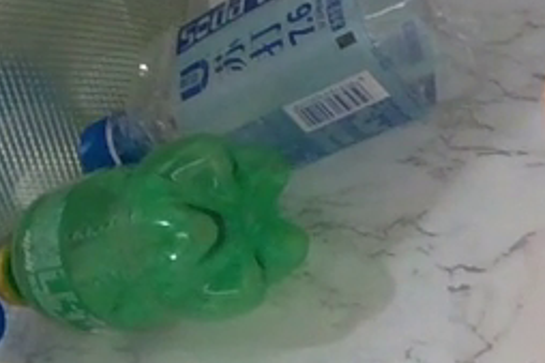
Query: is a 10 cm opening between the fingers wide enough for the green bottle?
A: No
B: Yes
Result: B
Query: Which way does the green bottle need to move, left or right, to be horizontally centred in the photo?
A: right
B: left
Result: A
